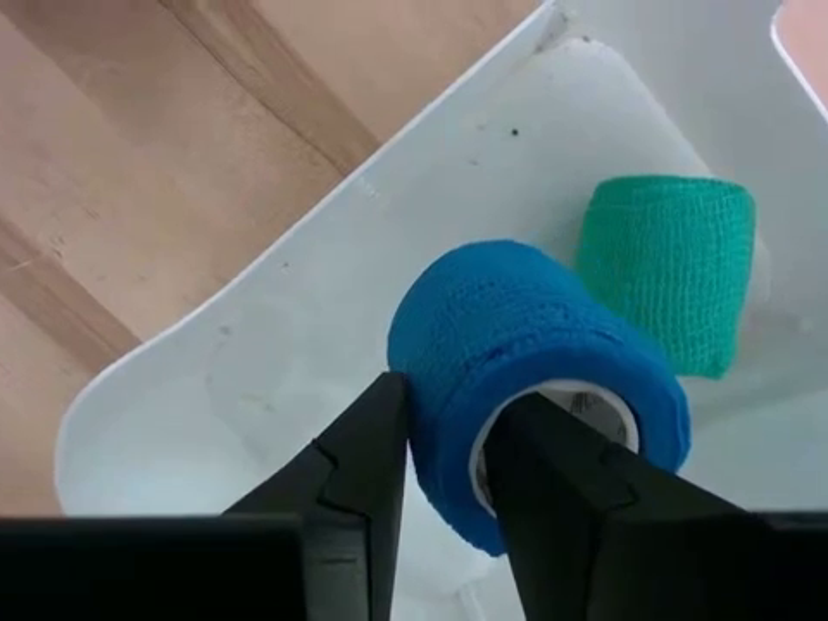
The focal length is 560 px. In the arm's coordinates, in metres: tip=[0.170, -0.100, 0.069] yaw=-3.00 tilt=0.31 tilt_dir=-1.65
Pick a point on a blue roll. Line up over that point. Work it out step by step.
Blue roll: at (499, 328)
Going straight down, the gripper lands at: (455, 403)
Offset right in the picture ≈ 0.003 m
Offset up in the picture ≈ 0.016 m
Picture right, in the arm's axes = (cos(yaw), sin(yaw)) = (cos(-3.00), sin(-3.00)) = (-0.990, -0.141)
Picture up, in the arm's axes = (-sin(yaw), cos(yaw)) = (0.141, -0.990)
Move = offset right · picture right + offset up · picture up = 0.003 · (-0.990, -0.141) + 0.016 · (0.141, -0.990) = (-0.001, -0.016) m
Target = tip + move = (0.170, -0.100) + (-0.001, -0.016) = (0.169, -0.116) m
Length of the move = √((-0.001)² + (-0.016)²) = 0.016 m
Already lined up (within 0.02 m)? 0.016 < 0.02, so yes
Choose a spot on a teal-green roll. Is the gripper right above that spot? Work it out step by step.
Teal-green roll: at (668, 268)
Going straight down, the gripper lands at: (455, 403)
Offset right in the picture ≈ 0.062 m
Offset up in the picture ≈ 0.026 m
Picture right, in the arm's axes = (cos(yaw), sin(yaw)) = (cos(-3.00), sin(-3.00)) = (-0.990, -0.141)
Picture up, in the arm's axes = (-sin(yaw), cos(yaw)) = (0.141, -0.990)
Move = offset right · picture right + offset up · picture up = 0.062 · (-0.990, -0.141) + 0.026 · (0.141, -0.990) = (-0.058, -0.034) m
Target = tip + move = (0.170, -0.100) + (-0.058, -0.034) = (0.112, -0.134) m
Length of the move = √((-0.058)² + (-0.034)²) = 0.067 m
Lined up (within 0.02 m)? 0.067 ≥ 0.02, so no
